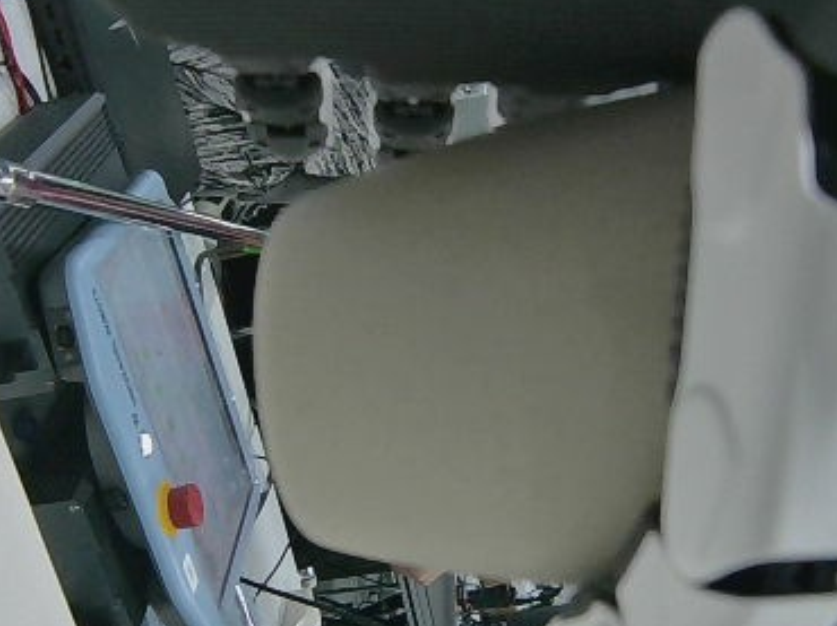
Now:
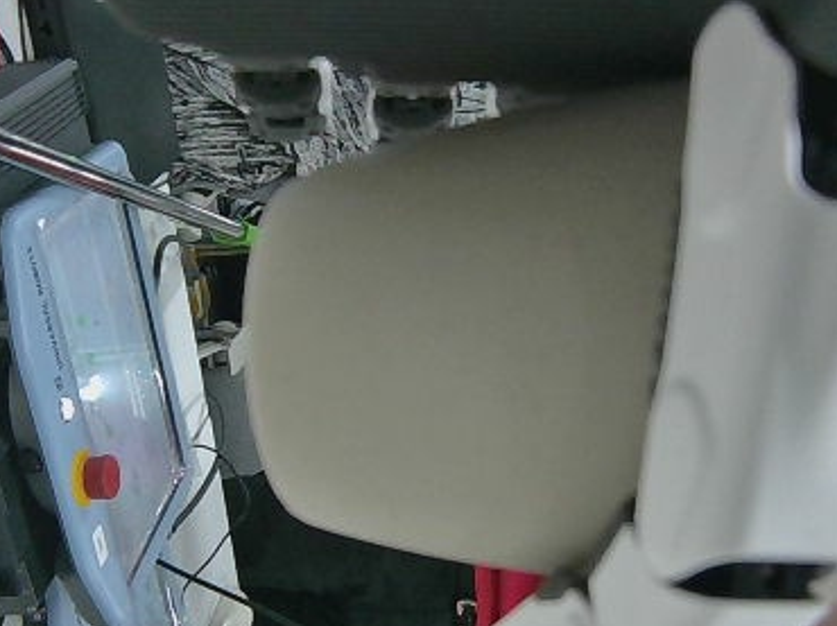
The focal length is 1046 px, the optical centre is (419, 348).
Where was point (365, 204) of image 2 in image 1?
moved
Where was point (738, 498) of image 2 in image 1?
moved
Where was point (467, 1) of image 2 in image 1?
on the gripper
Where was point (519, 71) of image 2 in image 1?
on the gripper
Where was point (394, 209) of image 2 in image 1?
moved
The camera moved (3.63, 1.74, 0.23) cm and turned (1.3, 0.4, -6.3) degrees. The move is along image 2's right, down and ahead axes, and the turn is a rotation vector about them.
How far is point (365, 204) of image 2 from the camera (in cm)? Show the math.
In image 1: it moved, so can't triangulate
Estimated depth ≈ 11.4 cm
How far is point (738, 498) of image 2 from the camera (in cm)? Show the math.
In image 1: it moved, so can't triangulate
Estimated depth ≈ 8.5 cm
